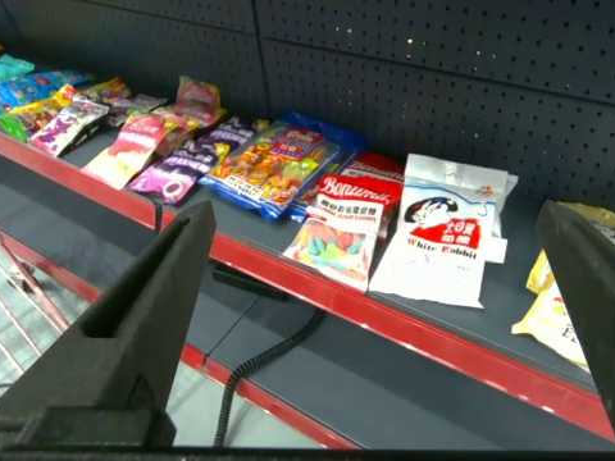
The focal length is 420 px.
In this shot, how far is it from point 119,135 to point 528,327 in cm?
73.6

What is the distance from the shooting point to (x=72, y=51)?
109.0cm

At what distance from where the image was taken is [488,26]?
1.715 ft

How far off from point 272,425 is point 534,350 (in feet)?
2.09

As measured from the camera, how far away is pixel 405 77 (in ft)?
2.07

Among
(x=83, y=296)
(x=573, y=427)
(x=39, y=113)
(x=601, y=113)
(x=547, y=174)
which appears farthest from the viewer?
(x=83, y=296)

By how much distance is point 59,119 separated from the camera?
854mm

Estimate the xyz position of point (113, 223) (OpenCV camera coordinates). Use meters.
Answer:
(-0.555, -0.019, 1.258)

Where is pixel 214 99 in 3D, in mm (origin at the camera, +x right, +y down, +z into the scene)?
(-190, -273, 891)

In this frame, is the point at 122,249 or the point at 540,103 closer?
the point at 540,103

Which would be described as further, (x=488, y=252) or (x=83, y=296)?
(x=83, y=296)

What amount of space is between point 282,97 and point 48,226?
89.2cm

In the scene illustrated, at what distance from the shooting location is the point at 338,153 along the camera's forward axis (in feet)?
2.30

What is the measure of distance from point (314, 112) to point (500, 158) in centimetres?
33.6

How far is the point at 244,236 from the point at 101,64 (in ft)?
2.39

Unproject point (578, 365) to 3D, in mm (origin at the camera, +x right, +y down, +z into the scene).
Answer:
(293, 146, 427)

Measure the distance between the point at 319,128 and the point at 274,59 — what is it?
14.5cm

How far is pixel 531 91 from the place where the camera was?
543 mm

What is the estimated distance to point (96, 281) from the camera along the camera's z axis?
112.9 centimetres

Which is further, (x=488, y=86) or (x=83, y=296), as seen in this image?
(x=83, y=296)

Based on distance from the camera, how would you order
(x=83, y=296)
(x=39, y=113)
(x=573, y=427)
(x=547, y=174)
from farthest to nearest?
(x=83, y=296)
(x=39, y=113)
(x=573, y=427)
(x=547, y=174)

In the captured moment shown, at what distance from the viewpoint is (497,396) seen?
80.4cm

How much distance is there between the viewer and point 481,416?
0.78 meters
